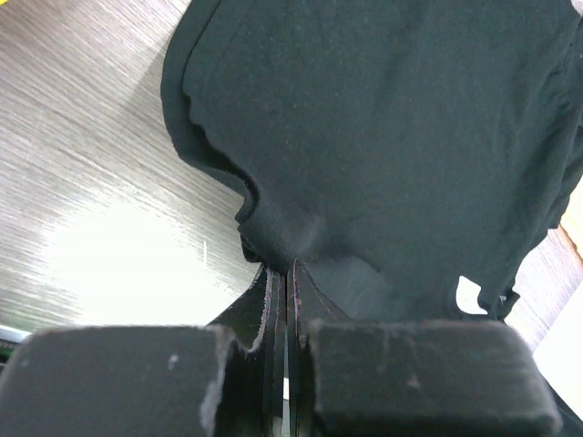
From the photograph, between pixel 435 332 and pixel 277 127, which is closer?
pixel 435 332

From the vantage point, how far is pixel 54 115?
0.21 m

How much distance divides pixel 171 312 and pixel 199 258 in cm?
5.1

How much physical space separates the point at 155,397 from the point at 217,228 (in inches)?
10.23

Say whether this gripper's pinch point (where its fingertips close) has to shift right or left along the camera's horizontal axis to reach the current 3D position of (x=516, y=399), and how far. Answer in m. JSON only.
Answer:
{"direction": "right", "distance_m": 0.023}

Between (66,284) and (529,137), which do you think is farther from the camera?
(529,137)

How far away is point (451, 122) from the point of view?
1.240 ft

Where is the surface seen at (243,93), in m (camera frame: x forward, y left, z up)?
(0.258, 0.035, 0.092)

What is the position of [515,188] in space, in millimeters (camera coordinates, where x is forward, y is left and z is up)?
(481, -302, 43)

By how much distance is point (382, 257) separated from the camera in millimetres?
393

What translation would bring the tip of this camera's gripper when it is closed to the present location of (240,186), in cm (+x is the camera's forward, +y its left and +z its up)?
(12.8, 3.7, 4.5)

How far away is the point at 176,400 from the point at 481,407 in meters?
0.03

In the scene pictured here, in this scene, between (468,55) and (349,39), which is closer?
(349,39)

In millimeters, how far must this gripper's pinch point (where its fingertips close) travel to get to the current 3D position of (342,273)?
228

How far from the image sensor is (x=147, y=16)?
0.703 ft

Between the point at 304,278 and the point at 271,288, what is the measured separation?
0.01 metres

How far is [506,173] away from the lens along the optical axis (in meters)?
0.46

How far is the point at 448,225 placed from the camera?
0.43m

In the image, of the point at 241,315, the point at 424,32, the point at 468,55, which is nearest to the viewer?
the point at 241,315

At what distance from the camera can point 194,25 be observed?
0.23 m

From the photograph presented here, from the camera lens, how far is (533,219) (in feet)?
1.62

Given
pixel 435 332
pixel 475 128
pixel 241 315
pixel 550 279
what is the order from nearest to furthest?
pixel 435 332, pixel 241 315, pixel 475 128, pixel 550 279

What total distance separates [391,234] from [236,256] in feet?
0.58

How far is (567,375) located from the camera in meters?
0.73

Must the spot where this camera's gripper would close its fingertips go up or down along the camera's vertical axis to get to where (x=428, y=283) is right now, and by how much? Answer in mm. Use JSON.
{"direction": "down", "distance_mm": 62}

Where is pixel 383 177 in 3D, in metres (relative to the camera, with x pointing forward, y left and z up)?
(0.354, -0.091, 0.043)
